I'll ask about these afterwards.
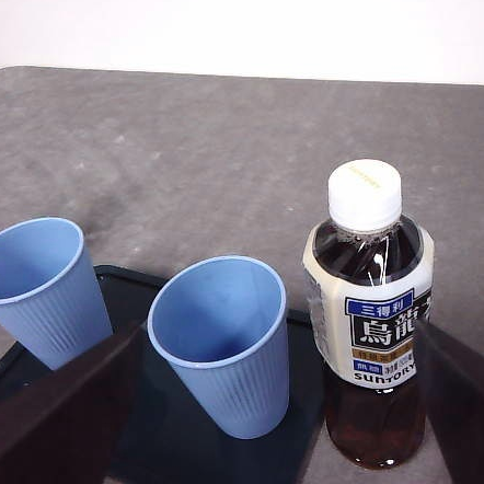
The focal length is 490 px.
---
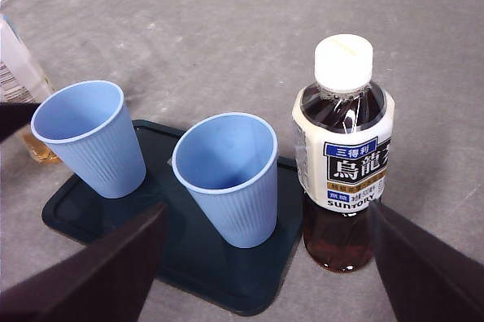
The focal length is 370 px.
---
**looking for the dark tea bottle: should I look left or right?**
right

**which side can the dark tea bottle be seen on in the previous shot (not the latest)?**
right

